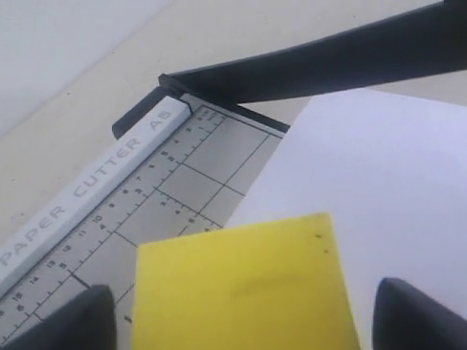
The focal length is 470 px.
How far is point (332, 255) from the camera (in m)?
0.144
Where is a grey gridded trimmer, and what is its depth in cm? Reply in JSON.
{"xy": [180, 182], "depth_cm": 25.1}
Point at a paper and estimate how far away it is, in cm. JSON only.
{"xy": [401, 182], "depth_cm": 22.7}
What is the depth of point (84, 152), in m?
0.339
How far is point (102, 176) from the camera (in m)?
0.257
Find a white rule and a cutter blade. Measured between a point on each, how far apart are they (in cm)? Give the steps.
White rule: at (75, 206), depth ~ 24.7 cm
Cutter blade: at (370, 53), depth ~ 18.7 cm
Offset across the image ~ 15.1 cm
Depth offset = 24.7 - 18.7 = 6.0 cm
Total distance = sqrt(offset across the image**2 + depth offset**2) = sqrt(15.1**2 + 6.0**2) = 16.2 cm
